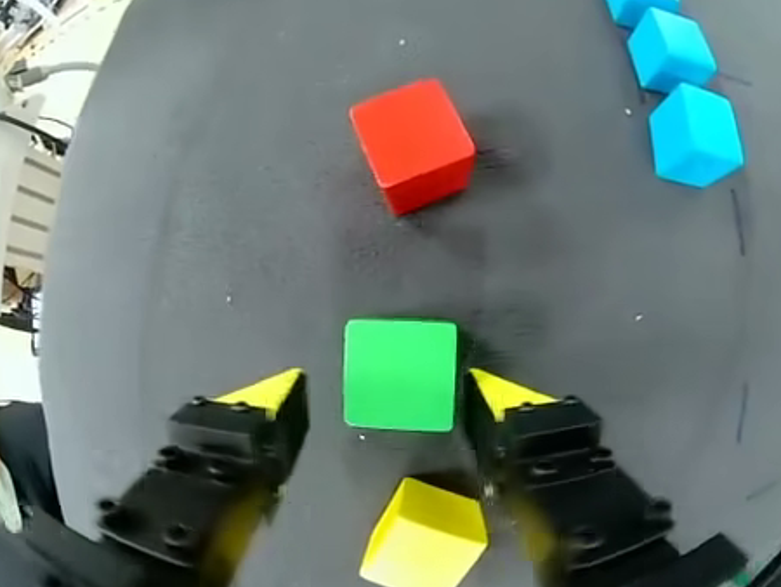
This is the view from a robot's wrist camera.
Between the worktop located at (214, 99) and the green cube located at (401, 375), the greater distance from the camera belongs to the worktop.
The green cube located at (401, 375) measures 30 mm across.
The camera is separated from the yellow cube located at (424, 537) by 79 mm.
